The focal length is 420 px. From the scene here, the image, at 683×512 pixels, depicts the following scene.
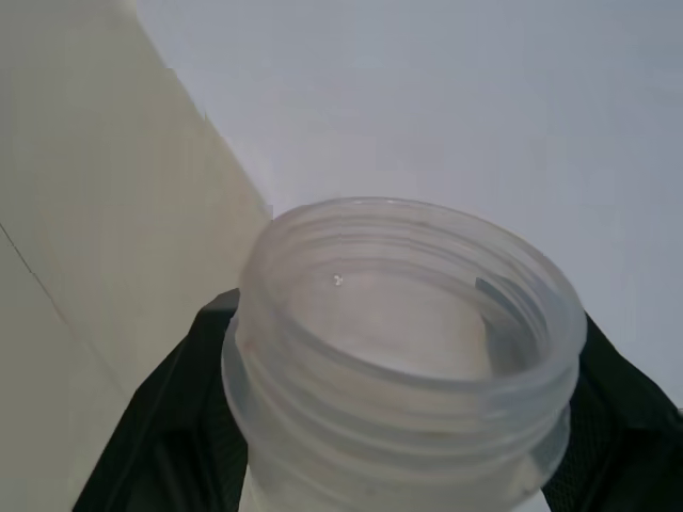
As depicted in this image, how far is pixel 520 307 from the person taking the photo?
0.240 ft

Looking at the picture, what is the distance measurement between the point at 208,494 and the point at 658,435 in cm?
6.6

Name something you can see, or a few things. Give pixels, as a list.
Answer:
- empty flask (407, 351)

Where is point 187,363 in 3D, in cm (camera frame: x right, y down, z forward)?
(-2.3, 1.7, 6.5)

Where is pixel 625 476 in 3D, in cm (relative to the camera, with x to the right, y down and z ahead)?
(4.3, 3.3, 6.2)

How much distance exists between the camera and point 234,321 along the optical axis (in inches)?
2.81

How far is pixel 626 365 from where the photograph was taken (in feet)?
0.216

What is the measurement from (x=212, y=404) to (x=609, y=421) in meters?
0.060

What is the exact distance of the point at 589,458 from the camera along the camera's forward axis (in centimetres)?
6.6

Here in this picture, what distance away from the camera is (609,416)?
63 mm

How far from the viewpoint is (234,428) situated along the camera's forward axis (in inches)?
2.53

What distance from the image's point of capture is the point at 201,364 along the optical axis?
0.064 metres

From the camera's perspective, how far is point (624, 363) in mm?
67
